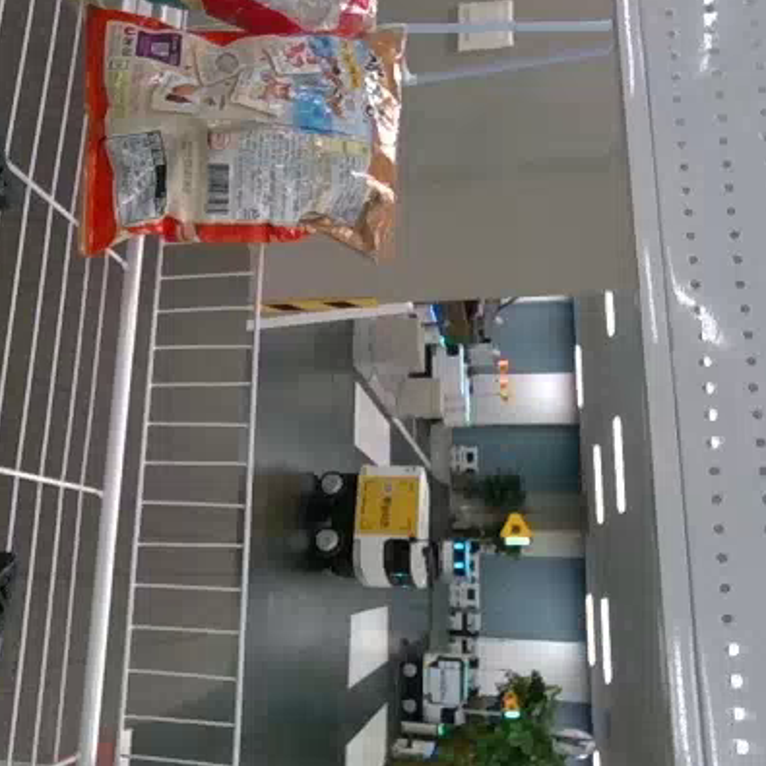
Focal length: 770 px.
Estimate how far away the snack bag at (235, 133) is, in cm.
49.9
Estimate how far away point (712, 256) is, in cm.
46.2
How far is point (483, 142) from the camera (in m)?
1.653
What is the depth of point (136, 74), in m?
0.483
